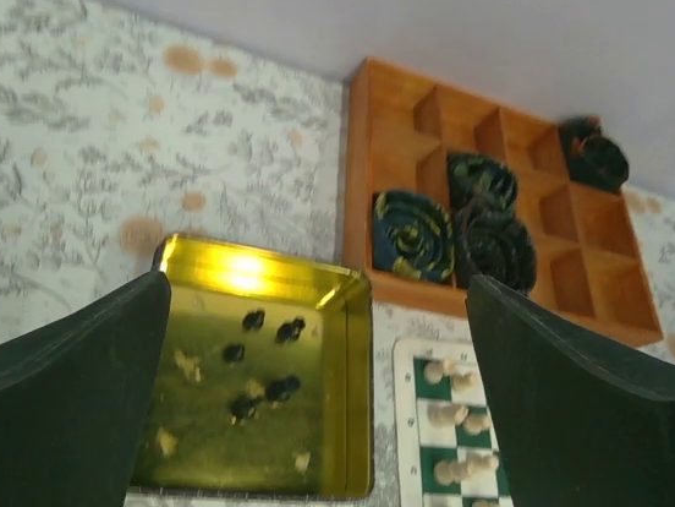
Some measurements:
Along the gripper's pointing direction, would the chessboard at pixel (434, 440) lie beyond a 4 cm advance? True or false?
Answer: True.
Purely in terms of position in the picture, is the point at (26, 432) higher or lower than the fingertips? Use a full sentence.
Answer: In the picture, the point at (26, 432) appears lower than the fingertips.
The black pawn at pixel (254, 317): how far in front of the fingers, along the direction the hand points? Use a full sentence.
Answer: Along the tool axis, the black pawn at pixel (254, 317) sits beyond the tool tip by 5.0 in.
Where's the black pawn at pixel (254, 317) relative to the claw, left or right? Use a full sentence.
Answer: The lateral correction needed for the black pawn at pixel (254, 317) is to the left.
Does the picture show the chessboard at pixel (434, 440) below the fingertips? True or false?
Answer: True.
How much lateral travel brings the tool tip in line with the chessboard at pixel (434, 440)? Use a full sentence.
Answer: Relative to the jaws, the side-to-side position of the chessboard at pixel (434, 440) is 3.6 in right.
